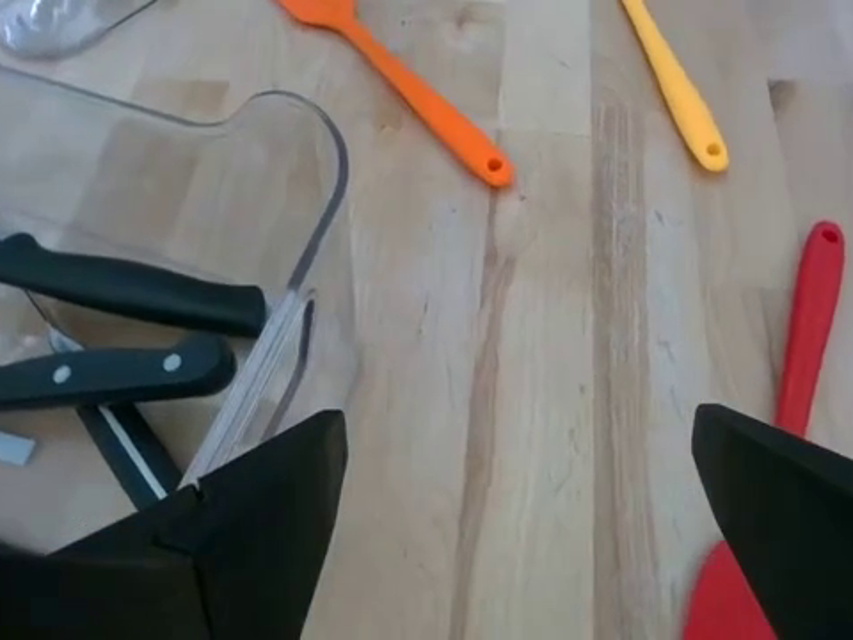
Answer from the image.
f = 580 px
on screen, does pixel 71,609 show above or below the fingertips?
below
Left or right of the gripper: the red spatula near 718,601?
right
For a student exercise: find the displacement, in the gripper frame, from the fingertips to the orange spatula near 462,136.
left: 0.010 metres / up: 0.047 metres / forward: 0.184 metres
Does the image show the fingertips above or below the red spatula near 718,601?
above
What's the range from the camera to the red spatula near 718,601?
0.180 metres
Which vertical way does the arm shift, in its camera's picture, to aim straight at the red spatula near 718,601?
down
